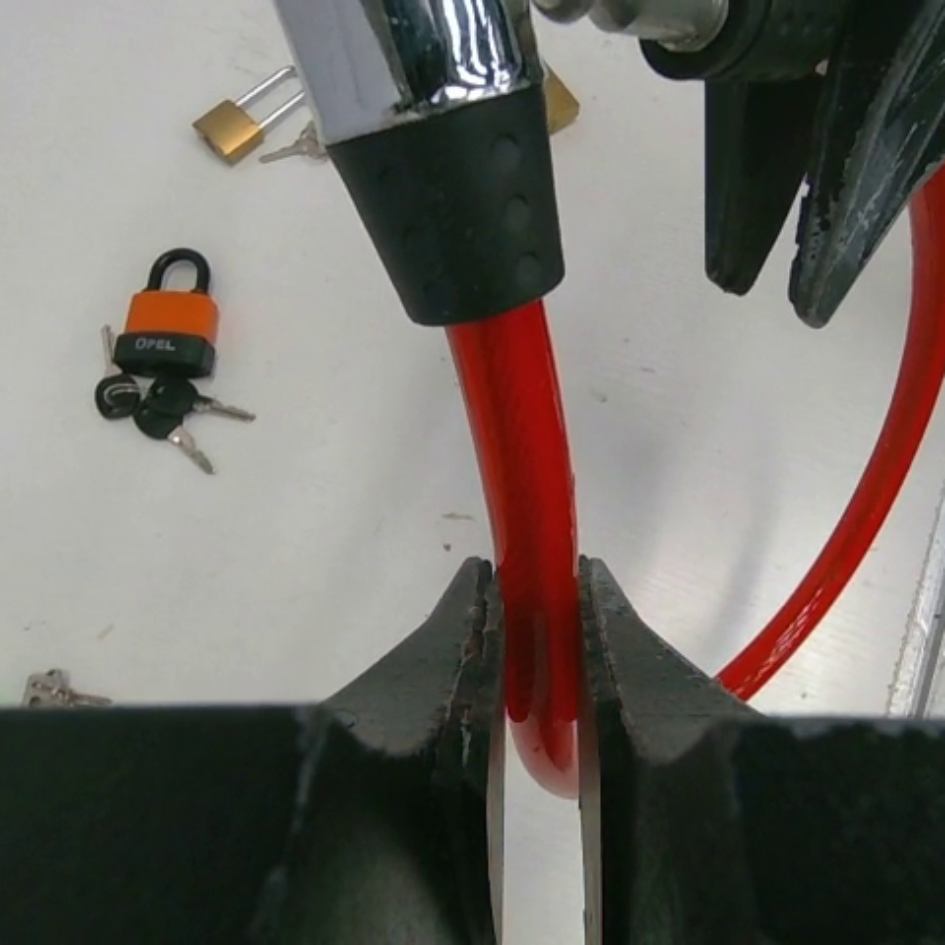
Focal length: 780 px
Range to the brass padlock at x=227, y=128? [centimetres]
43.0 centimetres
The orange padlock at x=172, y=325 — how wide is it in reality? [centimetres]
4.3 centimetres
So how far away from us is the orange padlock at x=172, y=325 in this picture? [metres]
0.391 metres
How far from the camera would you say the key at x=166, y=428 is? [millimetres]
396 millimetres
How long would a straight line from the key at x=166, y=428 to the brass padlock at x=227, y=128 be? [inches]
6.9 inches
